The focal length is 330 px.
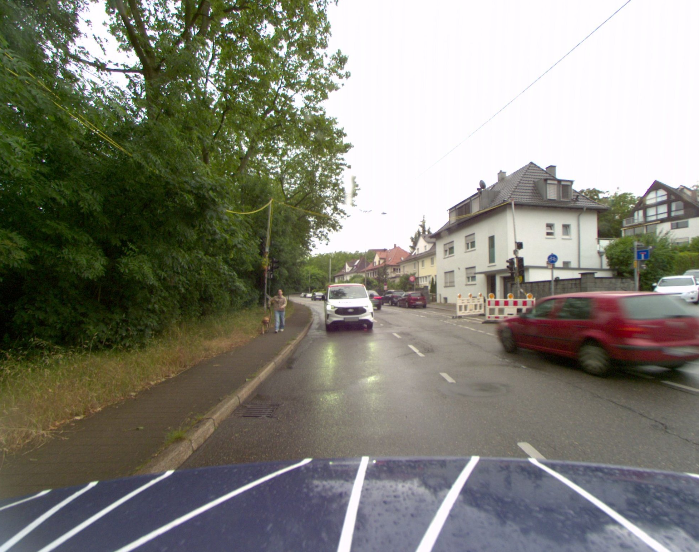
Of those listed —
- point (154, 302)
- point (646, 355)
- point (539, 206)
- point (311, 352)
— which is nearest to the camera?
point (646, 355)

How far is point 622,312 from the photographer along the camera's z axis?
19.0ft

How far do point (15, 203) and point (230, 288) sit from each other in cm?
578

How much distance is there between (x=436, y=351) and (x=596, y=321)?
4.17 meters

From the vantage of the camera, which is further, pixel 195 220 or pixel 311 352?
pixel 311 352

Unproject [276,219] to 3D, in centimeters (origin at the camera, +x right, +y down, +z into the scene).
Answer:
(-378, -295, 1754)

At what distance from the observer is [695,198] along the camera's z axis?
5135 cm

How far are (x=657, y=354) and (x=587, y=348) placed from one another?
43.8 inches

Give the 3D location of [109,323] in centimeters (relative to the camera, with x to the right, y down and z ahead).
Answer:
(-473, 96, 667)

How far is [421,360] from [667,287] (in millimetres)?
18514

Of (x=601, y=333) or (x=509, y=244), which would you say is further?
(x=509, y=244)

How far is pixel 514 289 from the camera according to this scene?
19319mm

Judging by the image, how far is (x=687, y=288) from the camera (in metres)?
16.4

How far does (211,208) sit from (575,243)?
88.5 ft

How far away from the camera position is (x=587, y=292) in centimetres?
1368

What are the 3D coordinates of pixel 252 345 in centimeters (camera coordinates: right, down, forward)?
(-283, 207, 967)

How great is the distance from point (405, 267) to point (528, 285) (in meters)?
46.0

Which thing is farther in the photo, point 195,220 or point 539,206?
point 539,206

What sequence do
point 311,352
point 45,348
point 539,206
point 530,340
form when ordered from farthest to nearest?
point 539,206 > point 311,352 > point 530,340 > point 45,348

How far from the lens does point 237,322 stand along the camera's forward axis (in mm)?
11156

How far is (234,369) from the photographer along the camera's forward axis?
263 inches

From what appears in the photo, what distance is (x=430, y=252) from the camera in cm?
4992

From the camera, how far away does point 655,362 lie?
162 inches
